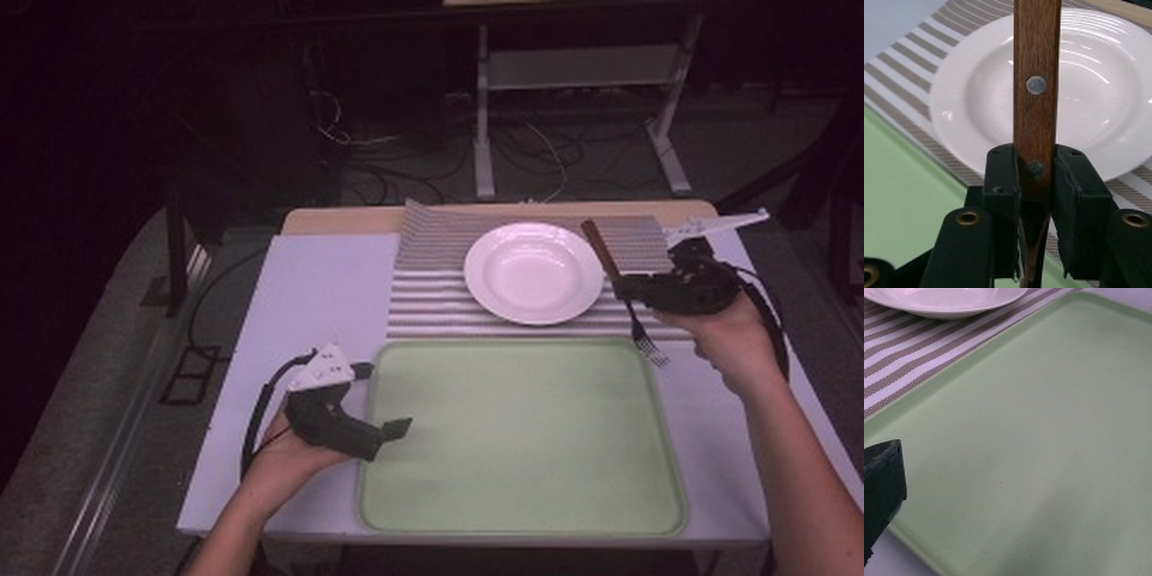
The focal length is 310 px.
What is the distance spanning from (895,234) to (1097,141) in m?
0.174

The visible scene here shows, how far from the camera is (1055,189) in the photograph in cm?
8.7

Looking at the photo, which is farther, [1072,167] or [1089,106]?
[1089,106]

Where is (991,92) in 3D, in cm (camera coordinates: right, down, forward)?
(-1.6, -5.0, 29.9)

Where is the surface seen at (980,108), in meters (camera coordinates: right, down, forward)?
(-0.025, -0.033, 0.283)

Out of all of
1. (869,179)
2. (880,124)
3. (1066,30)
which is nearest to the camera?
(869,179)

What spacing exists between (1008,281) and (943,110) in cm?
14.4

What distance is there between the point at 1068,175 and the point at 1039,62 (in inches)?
1.22

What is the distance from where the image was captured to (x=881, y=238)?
9.24 inches

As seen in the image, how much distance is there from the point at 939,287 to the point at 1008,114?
0.791 ft

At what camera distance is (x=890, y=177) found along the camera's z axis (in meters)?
0.265

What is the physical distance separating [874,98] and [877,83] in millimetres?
22

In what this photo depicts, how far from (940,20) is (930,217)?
27.1cm

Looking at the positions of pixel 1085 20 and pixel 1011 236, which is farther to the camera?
pixel 1085 20

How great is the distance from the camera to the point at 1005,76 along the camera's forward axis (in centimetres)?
30.9

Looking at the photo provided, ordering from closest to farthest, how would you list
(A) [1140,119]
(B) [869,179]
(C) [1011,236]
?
(C) [1011,236] < (A) [1140,119] < (B) [869,179]

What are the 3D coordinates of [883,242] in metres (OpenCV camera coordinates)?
(-0.096, 0.075, 0.233)

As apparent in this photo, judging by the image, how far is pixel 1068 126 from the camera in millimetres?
268

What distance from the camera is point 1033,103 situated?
0.084m

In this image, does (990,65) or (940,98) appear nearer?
(940,98)

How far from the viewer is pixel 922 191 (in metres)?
0.253

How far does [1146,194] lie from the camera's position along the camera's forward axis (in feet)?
0.764

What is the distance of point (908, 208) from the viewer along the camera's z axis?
0.246 m
